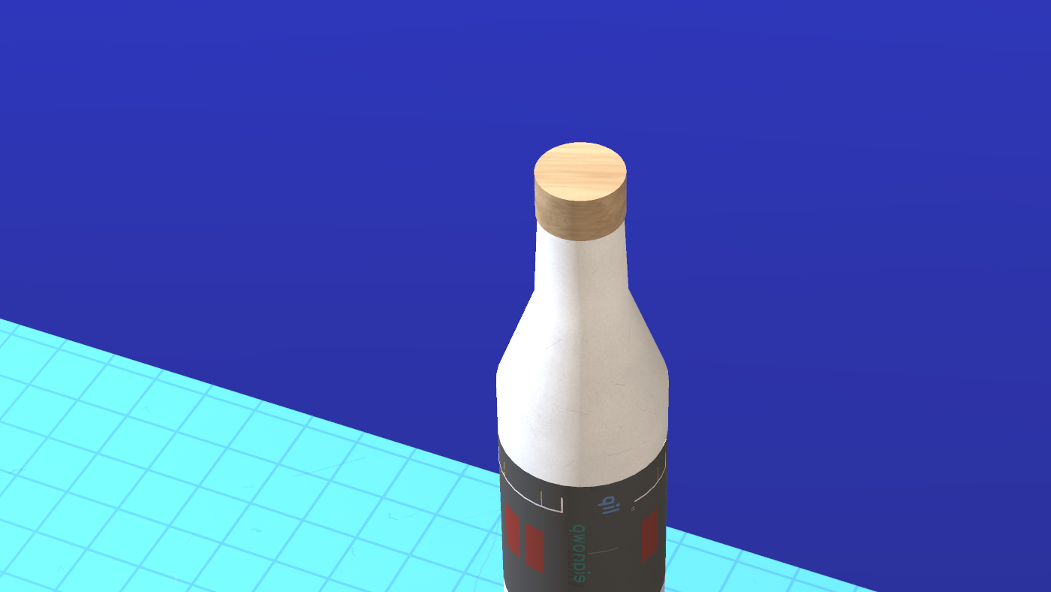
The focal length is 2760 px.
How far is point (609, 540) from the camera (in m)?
0.972
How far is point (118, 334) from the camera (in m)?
1.741
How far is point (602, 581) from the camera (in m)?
0.985
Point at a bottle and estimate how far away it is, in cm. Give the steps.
Location: (582, 398)
Opposite edges: (498, 366), (666, 366)
Size in the image = 666 - 498 = 168 px
Real size ≈ 5.8 cm
Distance = focal length × real size / size in the image = 2760 × 5.8 / 168 = 95.3 cm
